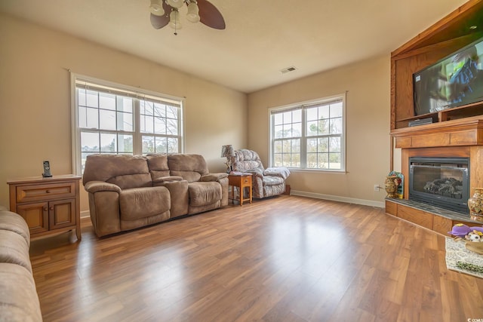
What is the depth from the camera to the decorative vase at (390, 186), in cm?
322.9
